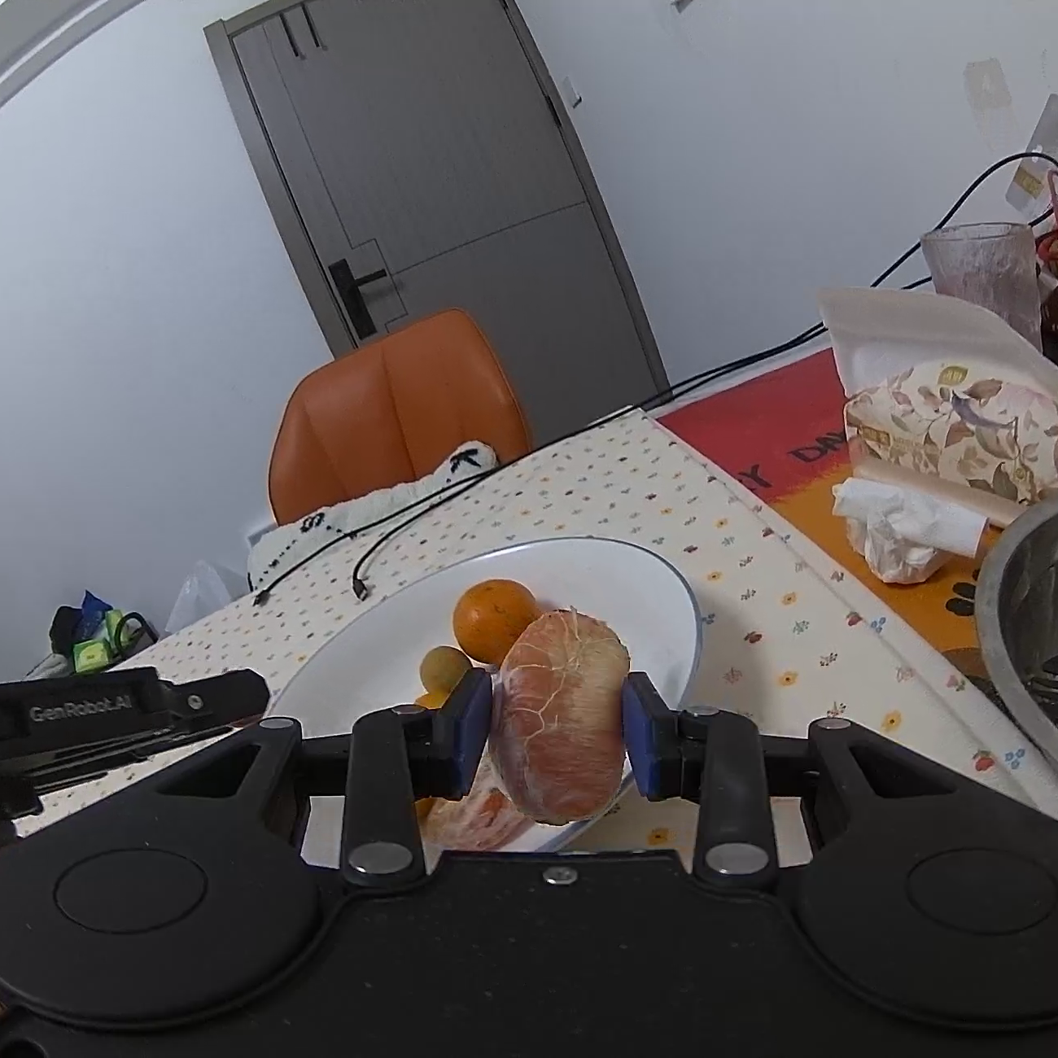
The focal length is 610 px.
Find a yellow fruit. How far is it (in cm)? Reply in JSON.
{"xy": [441, 667], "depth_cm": 27.2}
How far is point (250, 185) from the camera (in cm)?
135.0
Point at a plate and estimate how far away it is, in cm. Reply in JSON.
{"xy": [640, 594], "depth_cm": 26.2}
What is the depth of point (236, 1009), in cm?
3.3
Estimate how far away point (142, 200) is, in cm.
126.5
